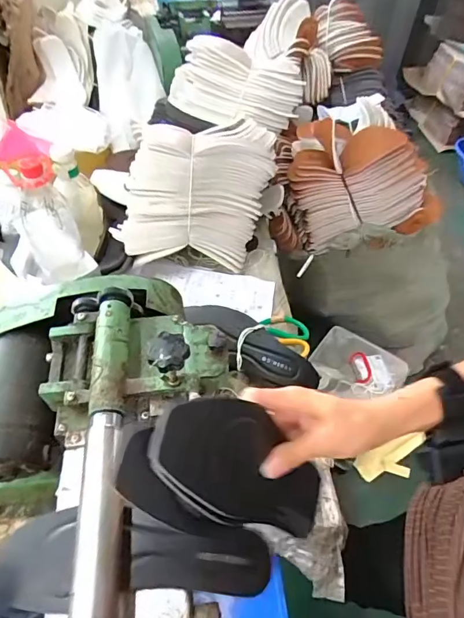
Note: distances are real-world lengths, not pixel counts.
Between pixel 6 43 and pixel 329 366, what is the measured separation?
3.532 ft

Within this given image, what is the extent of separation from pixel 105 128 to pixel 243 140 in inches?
15.01

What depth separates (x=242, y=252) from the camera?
88.2 cm

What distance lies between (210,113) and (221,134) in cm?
12.5

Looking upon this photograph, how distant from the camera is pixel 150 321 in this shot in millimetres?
534

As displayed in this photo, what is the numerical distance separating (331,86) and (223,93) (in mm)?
320

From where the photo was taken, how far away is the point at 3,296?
0.82 meters

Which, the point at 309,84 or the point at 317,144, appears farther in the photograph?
the point at 309,84

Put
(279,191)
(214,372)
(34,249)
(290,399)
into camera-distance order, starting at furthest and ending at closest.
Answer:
(279,191) → (34,249) → (214,372) → (290,399)

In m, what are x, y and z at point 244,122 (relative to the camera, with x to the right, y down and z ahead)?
(0.025, -0.374, 0.882)

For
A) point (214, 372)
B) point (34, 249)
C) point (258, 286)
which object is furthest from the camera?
point (258, 286)

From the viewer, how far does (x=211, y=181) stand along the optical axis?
0.81 metres

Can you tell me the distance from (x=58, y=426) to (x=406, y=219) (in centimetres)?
80.5

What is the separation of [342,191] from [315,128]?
139mm

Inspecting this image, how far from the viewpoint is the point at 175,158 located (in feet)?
2.55

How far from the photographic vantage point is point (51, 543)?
38.6 cm

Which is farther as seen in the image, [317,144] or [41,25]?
[41,25]

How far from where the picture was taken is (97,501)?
14.89 inches

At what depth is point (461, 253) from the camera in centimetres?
180.5

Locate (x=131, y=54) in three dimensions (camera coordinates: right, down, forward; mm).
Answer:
(-250, -632, 1092)

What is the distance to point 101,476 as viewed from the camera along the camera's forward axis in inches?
15.33

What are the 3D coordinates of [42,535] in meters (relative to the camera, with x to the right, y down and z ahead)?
(-0.167, 0.200, 0.389)

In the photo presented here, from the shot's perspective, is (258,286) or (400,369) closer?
(258,286)
